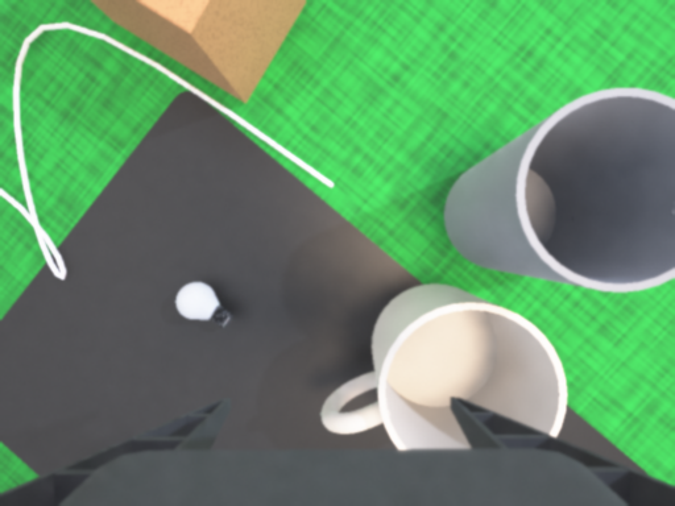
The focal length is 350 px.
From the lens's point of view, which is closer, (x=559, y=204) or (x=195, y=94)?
(x=559, y=204)

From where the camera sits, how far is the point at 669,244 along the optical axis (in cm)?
14.3

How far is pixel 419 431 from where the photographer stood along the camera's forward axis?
203mm

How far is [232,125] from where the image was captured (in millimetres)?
250

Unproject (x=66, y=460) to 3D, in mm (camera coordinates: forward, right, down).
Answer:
(264, -204, 156)

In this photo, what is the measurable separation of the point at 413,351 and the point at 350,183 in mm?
125

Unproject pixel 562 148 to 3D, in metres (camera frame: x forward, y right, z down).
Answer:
(0.191, 0.123, -0.057)

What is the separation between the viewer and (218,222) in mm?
252

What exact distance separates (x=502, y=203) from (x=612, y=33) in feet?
0.629

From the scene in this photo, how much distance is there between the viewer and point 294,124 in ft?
0.813

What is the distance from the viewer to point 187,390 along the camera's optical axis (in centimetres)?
25.7

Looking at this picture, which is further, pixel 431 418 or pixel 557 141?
pixel 431 418

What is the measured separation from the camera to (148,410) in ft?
0.850

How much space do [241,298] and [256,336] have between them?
0.097ft

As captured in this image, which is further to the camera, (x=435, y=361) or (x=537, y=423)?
(x=435, y=361)

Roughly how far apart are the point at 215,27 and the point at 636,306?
31.1cm

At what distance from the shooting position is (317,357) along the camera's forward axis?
0.251 meters
